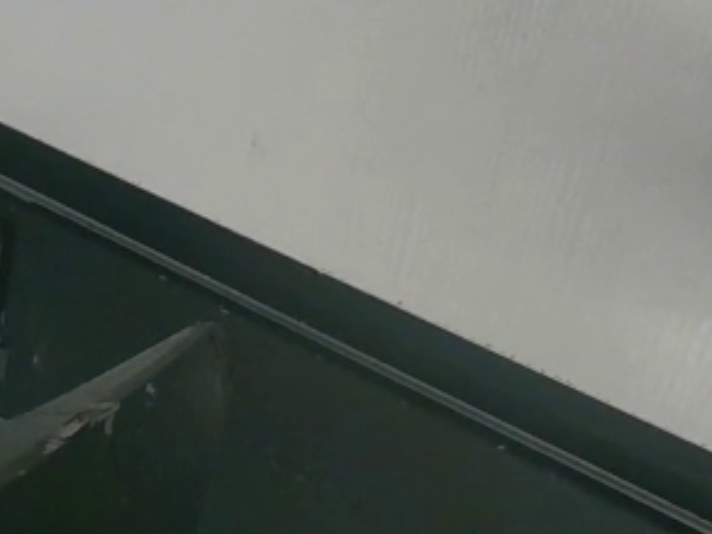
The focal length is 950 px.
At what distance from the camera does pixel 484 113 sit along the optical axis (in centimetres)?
37.5

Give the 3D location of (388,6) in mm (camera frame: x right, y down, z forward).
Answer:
(14, -107, 388)

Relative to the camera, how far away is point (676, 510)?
0.37 metres

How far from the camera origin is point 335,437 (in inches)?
17.71

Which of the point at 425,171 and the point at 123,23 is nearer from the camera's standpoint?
the point at 425,171

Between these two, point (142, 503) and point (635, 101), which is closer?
point (142, 503)

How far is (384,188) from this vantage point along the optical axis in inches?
16.07

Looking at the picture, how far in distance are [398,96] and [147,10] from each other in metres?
0.14

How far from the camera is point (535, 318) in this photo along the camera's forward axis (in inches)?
15.06

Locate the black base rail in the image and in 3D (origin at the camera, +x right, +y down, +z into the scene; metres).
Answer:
(454, 462), at (0.044, 0.085, 0.418)

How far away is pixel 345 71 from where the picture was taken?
0.41 meters

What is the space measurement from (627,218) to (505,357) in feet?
0.27

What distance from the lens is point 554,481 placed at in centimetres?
39.3

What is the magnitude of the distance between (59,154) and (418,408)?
0.23 m

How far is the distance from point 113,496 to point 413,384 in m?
0.32

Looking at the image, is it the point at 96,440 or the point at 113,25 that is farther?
the point at 113,25

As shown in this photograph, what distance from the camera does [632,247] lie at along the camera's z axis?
353 millimetres

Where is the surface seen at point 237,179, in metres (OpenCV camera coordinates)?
(-0.053, -0.041, 0.450)
